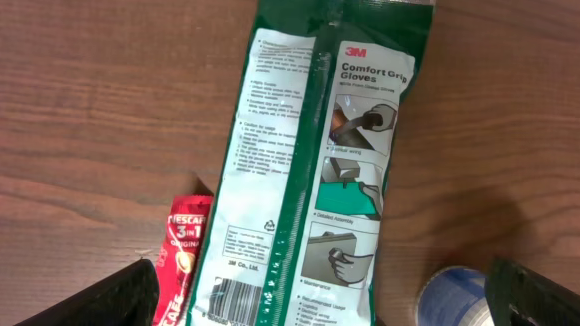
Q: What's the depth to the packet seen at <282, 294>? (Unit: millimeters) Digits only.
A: 227
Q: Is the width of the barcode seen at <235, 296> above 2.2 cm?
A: yep
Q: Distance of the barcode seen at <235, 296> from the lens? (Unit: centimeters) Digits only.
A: 23.2
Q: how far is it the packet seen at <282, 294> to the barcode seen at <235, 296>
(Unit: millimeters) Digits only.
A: 35
